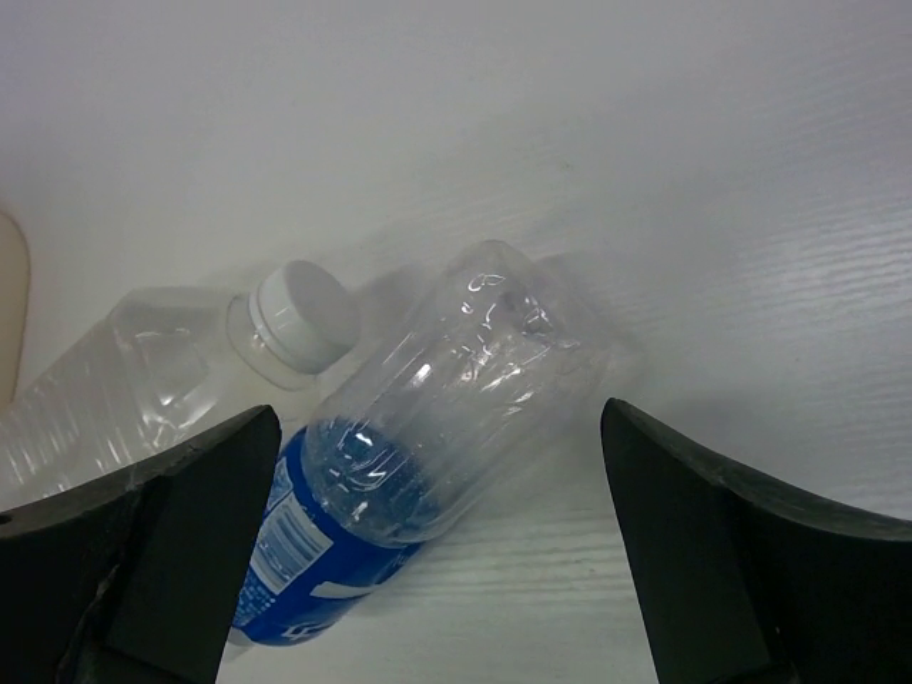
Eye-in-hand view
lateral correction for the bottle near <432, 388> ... left: 0.2in
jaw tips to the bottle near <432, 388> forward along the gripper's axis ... 2.1in
